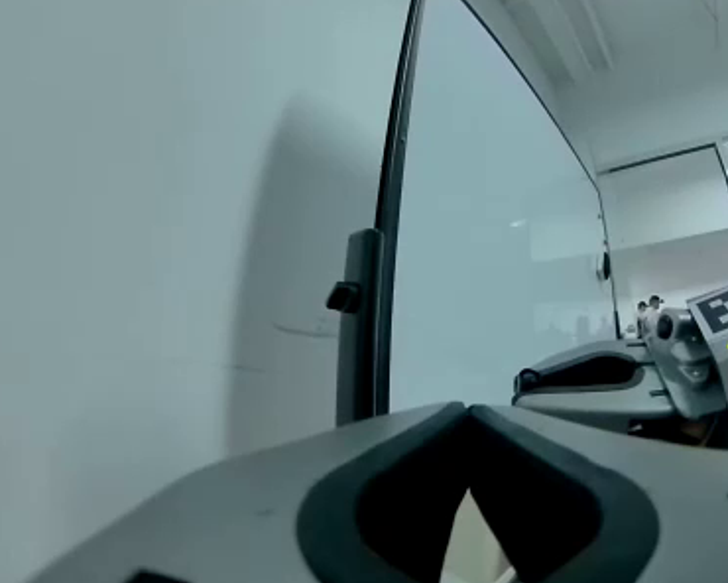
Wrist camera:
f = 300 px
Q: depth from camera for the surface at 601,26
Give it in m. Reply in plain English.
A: The surface at 601,26 sits about 1.265 meters away.
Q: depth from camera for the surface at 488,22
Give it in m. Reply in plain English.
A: The surface at 488,22 sits about 1.205 meters away.
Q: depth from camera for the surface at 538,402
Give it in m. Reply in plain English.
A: The surface at 538,402 sits about 0.158 meters away.
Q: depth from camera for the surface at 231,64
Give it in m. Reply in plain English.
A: The surface at 231,64 sits about 0.473 meters away.
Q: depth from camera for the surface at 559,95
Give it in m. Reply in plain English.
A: The surface at 559,95 sits about 1.862 meters away.
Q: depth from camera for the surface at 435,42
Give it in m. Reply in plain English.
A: The surface at 435,42 sits about 0.335 meters away.
